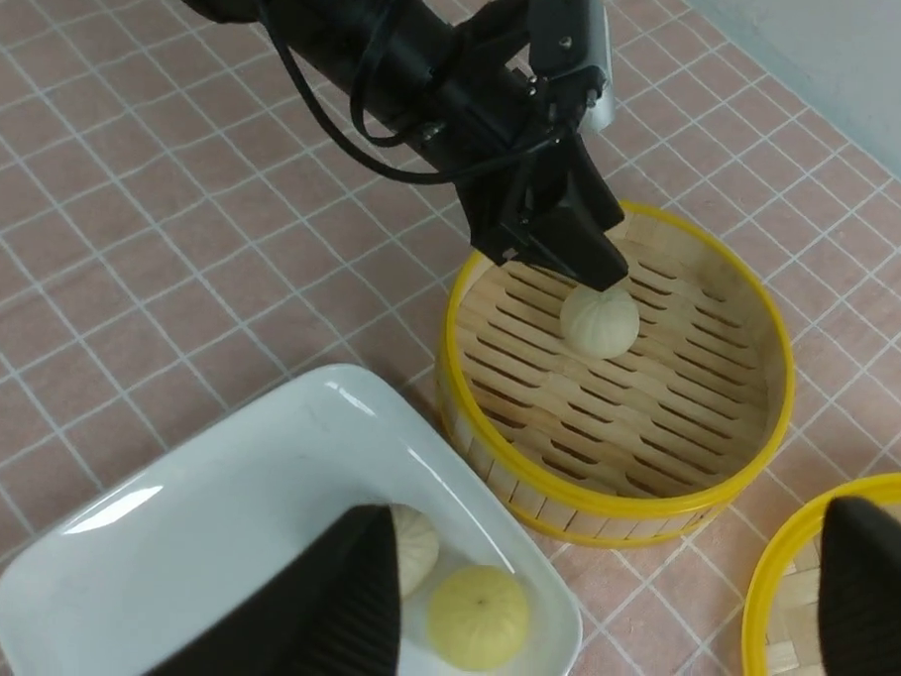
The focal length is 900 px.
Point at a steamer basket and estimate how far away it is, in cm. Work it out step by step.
Pixel: (618, 444)
Edge pixels: (448, 438), (782, 325)
Size in pixels = sqrt((782 - 448)^2 + (438 - 325)^2) = 353 px
Physical size ≈ 23.0 cm
Depth = focal length * physical size / size in pixels = 900 * 23.0 / 353 = 58.6 cm
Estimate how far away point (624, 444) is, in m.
0.566
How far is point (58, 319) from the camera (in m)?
0.571
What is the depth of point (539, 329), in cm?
59.8
